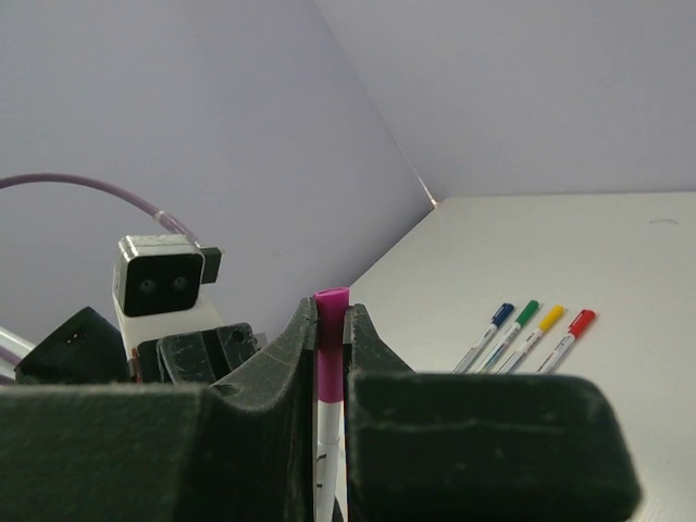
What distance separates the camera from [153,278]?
235 mm

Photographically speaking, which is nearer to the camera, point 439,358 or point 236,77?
point 439,358

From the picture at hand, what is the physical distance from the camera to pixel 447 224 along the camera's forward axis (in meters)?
0.90

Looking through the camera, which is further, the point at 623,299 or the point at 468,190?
the point at 468,190

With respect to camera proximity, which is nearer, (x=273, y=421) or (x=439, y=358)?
(x=273, y=421)

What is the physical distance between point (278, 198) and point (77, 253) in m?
0.37

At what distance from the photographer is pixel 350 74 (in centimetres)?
92.9

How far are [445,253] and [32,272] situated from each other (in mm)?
709

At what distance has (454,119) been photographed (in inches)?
31.92

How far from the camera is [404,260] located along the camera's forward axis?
88.1 centimetres

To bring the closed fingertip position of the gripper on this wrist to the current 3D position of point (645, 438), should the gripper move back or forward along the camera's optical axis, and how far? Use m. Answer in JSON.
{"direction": "forward", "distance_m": 0.215}

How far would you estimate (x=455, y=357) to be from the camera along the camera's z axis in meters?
0.57

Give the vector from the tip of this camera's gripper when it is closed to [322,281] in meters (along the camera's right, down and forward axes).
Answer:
(-0.072, 0.035, 0.802)

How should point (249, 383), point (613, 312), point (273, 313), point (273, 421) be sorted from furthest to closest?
point (273, 313)
point (613, 312)
point (249, 383)
point (273, 421)

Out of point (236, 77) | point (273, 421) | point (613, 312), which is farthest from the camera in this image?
point (236, 77)

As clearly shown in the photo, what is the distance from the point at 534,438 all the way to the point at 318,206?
0.91 meters

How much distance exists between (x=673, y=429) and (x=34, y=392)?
45.9 centimetres

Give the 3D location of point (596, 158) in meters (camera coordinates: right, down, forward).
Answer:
(0.364, -0.151, 0.643)

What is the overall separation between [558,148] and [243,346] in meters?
0.63

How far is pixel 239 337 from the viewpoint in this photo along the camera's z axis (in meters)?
0.25

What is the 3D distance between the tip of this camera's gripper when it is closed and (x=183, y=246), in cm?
13.9

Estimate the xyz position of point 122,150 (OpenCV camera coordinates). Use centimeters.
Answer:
(-40.6, -18.6, 73.7)

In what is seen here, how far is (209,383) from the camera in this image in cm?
22.0

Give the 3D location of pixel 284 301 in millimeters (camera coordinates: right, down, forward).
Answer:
(-154, 94, 915)

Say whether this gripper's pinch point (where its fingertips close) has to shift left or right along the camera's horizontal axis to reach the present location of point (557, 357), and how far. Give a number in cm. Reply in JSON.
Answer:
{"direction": "right", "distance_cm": 22.7}

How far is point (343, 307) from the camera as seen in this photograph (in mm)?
133

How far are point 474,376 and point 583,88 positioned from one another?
2.208 ft
